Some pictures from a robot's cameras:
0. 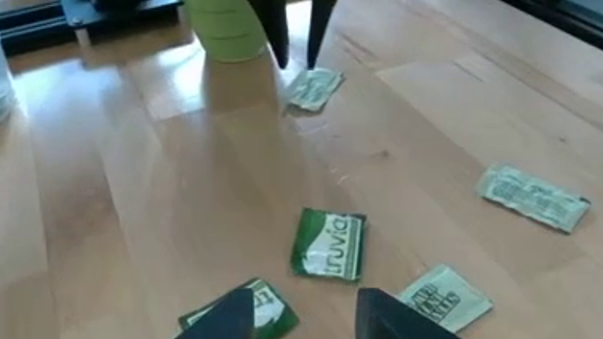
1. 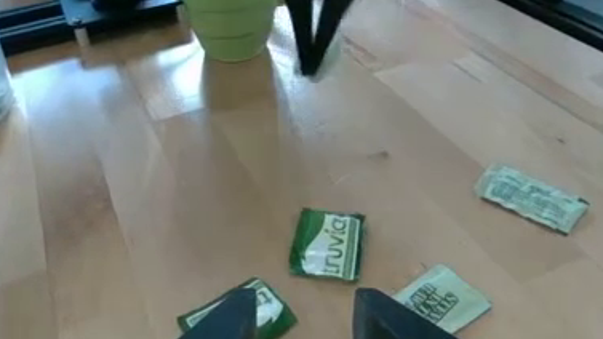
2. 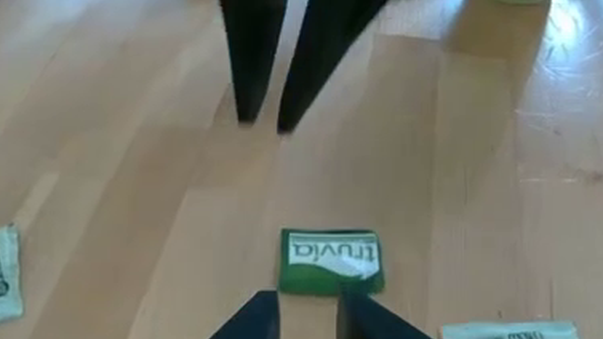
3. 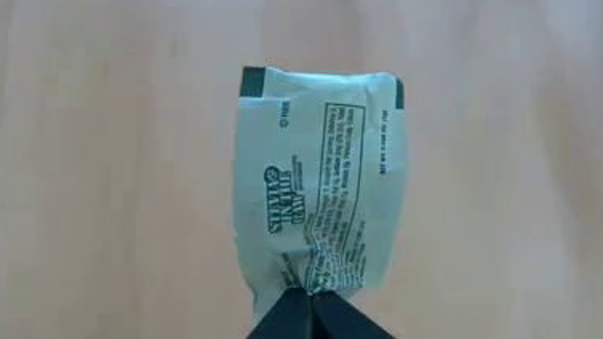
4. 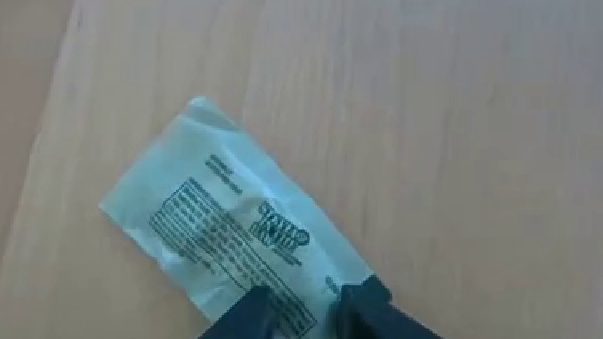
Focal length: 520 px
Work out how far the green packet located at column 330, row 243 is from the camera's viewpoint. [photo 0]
12.1 in.

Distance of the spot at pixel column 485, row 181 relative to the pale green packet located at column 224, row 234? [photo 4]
2.1 in.

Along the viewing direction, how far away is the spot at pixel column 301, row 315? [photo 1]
10.5 in.

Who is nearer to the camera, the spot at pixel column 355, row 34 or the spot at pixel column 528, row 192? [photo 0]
The spot at pixel column 528, row 192.

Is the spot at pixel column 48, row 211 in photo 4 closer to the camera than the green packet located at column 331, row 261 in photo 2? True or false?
True.

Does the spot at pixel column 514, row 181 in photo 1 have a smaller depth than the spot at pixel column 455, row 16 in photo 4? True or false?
False.

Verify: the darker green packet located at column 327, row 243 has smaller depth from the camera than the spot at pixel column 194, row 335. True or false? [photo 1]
False.

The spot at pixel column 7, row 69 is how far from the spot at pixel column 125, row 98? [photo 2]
4.1 in.

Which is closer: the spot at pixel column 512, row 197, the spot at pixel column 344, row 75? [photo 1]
The spot at pixel column 512, row 197.

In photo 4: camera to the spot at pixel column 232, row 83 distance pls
4.4 in.

